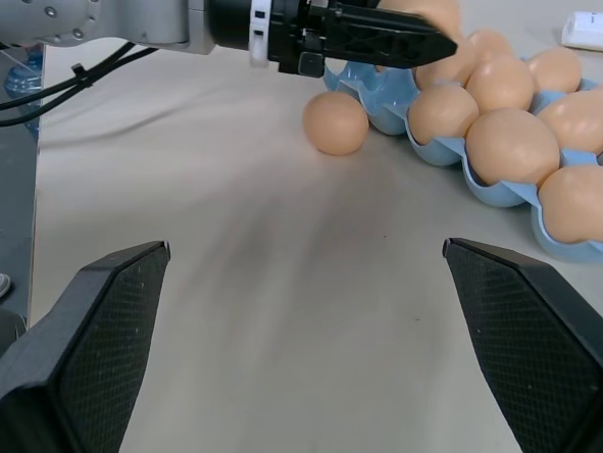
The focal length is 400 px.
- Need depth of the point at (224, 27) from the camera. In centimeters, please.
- 21.2 cm
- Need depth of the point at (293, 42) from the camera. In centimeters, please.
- 21.2 cm
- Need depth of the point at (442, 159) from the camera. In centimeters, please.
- 25.9 cm
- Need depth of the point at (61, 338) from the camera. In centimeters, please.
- 6.0 cm
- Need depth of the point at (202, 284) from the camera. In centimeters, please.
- 20.5 cm
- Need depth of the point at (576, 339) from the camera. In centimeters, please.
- 6.3 cm
